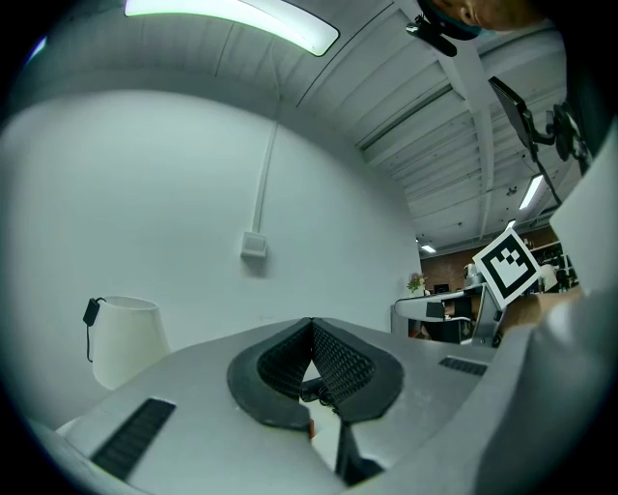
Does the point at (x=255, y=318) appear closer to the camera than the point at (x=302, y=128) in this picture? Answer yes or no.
Yes
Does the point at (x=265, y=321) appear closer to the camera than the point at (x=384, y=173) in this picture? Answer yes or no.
Yes
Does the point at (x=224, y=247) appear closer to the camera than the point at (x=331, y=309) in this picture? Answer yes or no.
Yes
